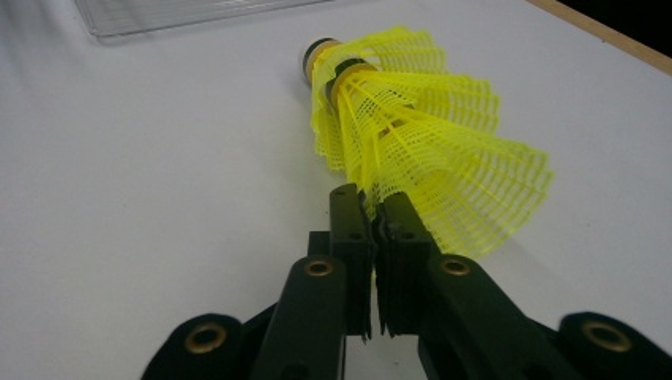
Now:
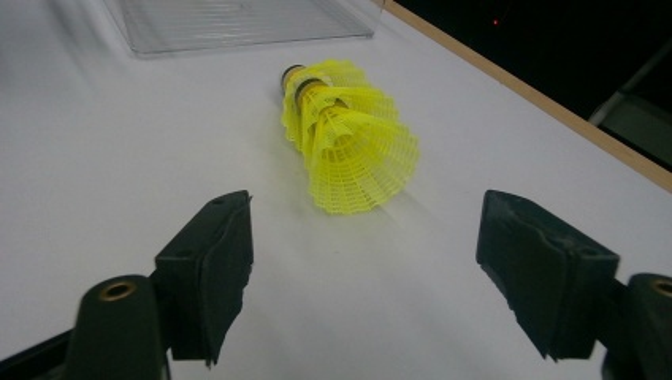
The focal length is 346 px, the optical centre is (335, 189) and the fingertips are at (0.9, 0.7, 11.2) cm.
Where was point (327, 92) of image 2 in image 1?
[379, 81]
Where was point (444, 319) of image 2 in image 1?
out of view
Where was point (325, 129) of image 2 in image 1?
[387, 145]
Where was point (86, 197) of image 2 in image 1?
out of view
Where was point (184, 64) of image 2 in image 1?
[164, 47]
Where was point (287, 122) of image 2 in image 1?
[317, 126]
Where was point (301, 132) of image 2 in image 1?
[341, 143]
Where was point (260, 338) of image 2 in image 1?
out of view
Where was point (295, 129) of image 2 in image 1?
[327, 135]
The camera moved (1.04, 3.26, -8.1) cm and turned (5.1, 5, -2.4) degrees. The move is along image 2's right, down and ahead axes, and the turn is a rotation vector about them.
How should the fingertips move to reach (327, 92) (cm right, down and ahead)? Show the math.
In image 1: (379, 81)
Lens distortion: small
Without the rotation = (379, 81) rotated by (-5.1, -5, 2.4) degrees = (352, 116)
Shift in x = 352 - 327 = 25 px
Pixels from centre = 352 - 335 = 17 px
Depth = (focal length * move right - pixels from centre * move ahead) / shift = (346 * 1.04 - 17 * (-8.1)) / 25 = (359.84 - (-137.7)) / 25 = 497.54 / 25 = 19.9 cm
Right of the camera = (x - centre x) * depth / focal length = (327 - 335) * 19.9 / 346 = -0.5 cm
Down from the camera = (y - centre y) * depth / focal length = (92 - 189) * 19.9 / 346 = -5.6 cm
From the fingertips = (right, down, depth) - fingertips = (-0.5, -5.6, 19.9) - (0.9, 0.7, 11.2) = (-1.4, -6.3, 8.7) cm
Between the fingers? no
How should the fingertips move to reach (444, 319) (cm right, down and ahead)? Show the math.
In image 1: out of view, so can't triangulate
Depth ~ 17.6 cm
Right of the camera = (x - centre x) * depth / focal length = (444 - 335) * 17.6 / 346 = 5.5 cm
Down from the camera = (y - centre y) * depth / focal length = (319 - 189) * 17.6 / 346 = 6.6 cm
From the fingertips = (right, down, depth) - fingertips = (5.5, 6.6, 17.6) - (0.9, 0.7, 11.2) = (4.6, 5.9, 6.4) cm
Between the fingers? no
